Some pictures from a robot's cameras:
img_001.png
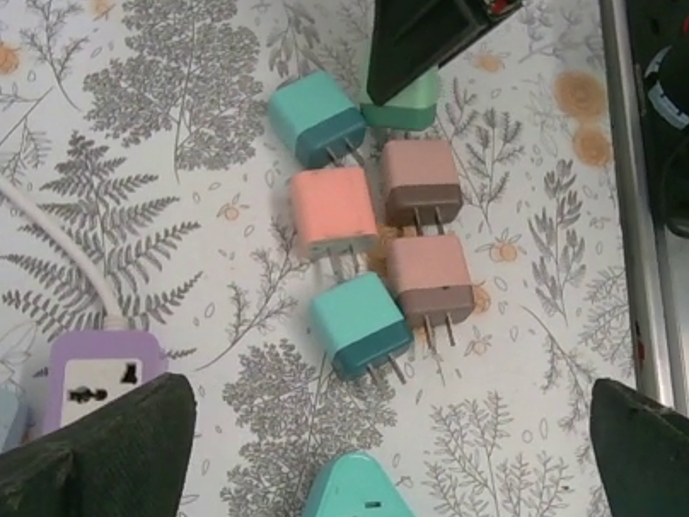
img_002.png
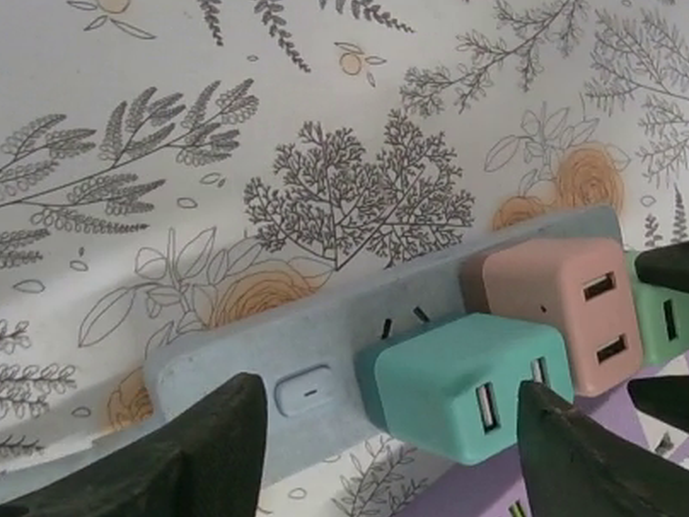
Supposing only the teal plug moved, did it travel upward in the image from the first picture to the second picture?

No.

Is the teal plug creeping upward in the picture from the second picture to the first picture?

Yes.

